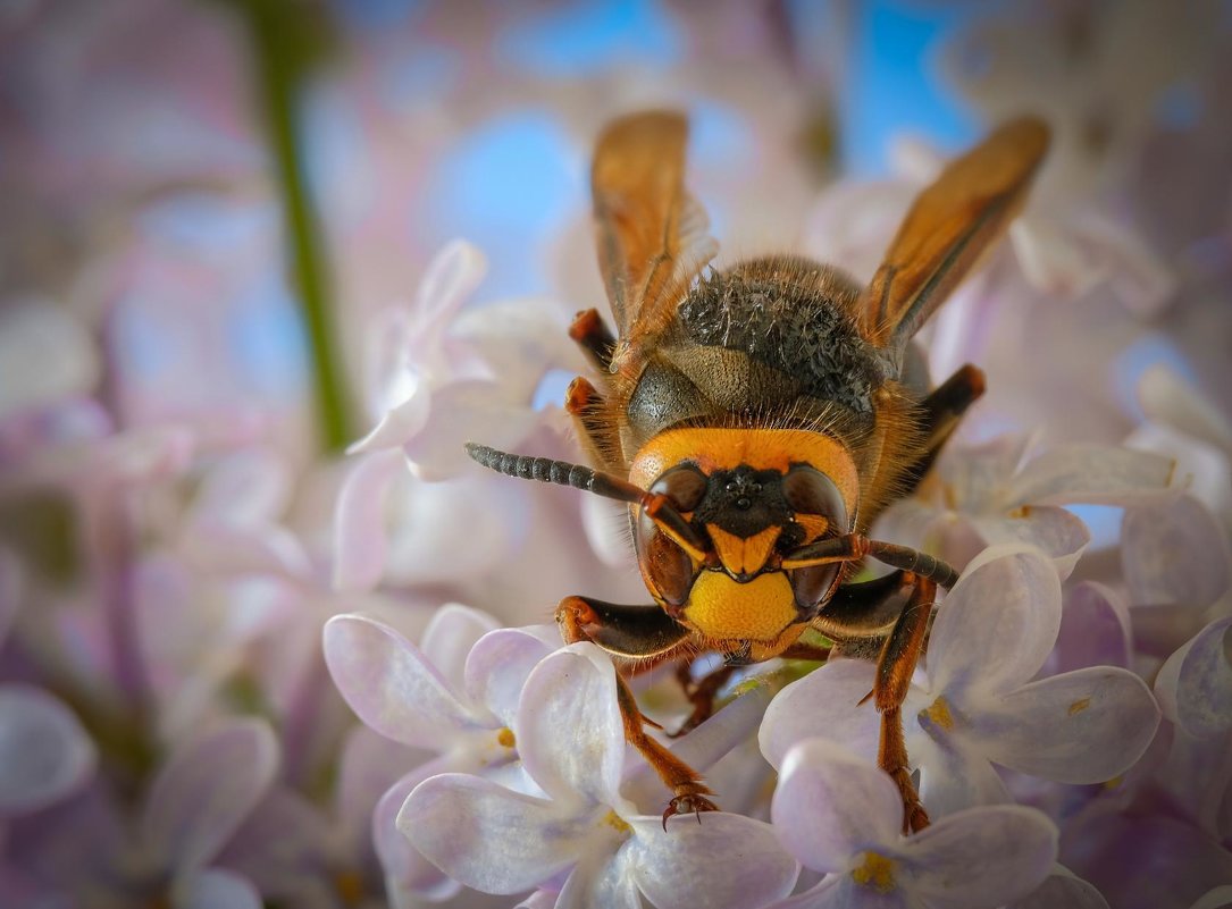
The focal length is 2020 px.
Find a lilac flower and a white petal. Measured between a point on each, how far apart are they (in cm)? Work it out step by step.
Lilac flower: pixel (982, 695), depth ≈ 6.1 cm
White petal: pixel (492, 833), depth ≈ 6.1 cm
Offset in the image plane ≈ 1.5 cm
Depth offset = 6.1 - 6.1 = 0.0 cm
Straight-line distance = √(offset in the image plane² + depth offset²) = √(1.5² + 0.0²) = 1.5 cm
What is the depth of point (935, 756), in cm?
6.1
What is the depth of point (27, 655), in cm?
8.1
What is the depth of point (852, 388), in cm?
6.5
